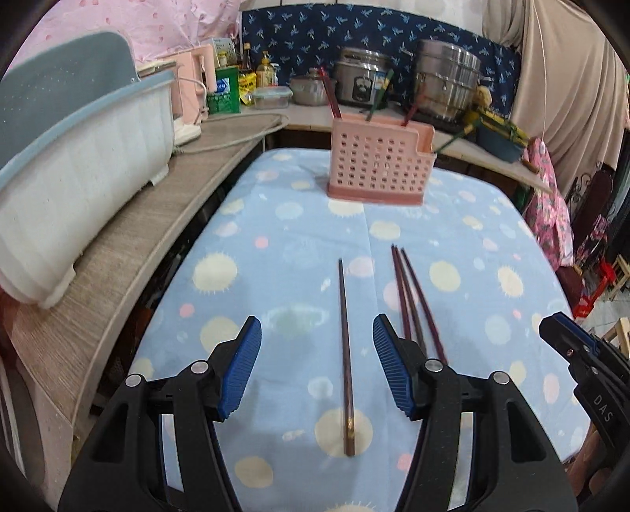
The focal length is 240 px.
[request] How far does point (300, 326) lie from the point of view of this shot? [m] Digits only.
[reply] 0.260
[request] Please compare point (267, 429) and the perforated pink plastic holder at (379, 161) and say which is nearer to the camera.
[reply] point (267, 429)
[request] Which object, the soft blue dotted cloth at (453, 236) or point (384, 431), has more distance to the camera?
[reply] soft blue dotted cloth at (453, 236)
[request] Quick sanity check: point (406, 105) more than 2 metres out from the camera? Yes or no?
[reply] no
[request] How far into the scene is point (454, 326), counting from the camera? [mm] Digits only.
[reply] 260
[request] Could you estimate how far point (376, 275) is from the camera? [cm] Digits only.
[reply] 31.3
